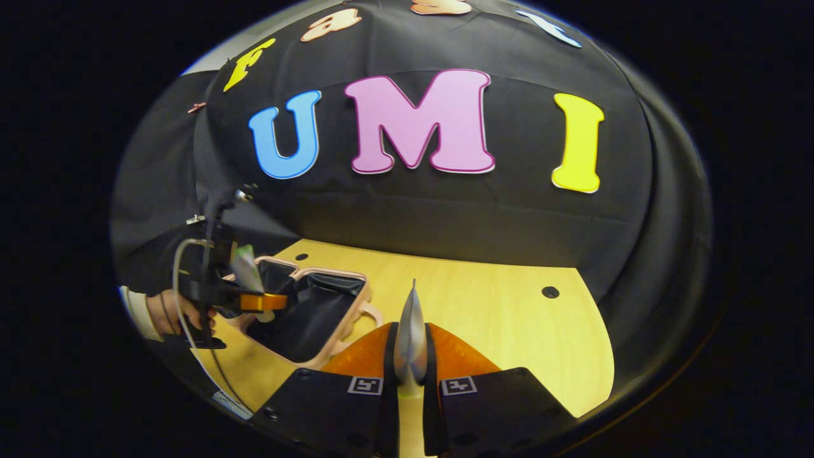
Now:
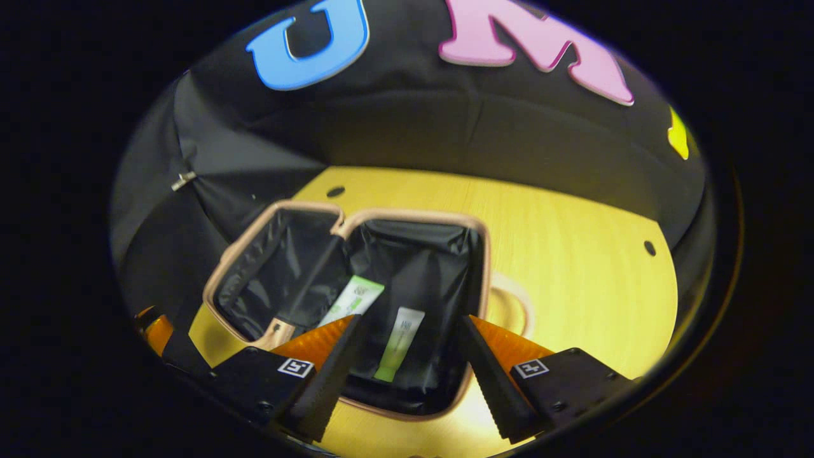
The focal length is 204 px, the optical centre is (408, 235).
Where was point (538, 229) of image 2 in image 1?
[426, 285]
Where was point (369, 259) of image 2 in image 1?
[309, 295]
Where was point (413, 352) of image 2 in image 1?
[314, 342]
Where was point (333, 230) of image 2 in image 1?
[290, 275]
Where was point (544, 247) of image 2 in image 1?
[425, 296]
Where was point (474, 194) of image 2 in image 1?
[388, 263]
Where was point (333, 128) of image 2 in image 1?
[304, 213]
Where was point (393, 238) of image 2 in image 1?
[325, 285]
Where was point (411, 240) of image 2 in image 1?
[333, 286]
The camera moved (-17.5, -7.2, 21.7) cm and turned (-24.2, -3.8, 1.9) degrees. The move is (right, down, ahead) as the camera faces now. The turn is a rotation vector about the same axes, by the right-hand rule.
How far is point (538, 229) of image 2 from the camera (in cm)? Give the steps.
Match in image 1: (426, 285)
Lens distortion: too large to triangulate
Depth ≈ 35.7 cm
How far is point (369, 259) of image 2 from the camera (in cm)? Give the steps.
Match in image 1: (309, 295)
Lens distortion: too large to triangulate
Depth ≈ 34.5 cm
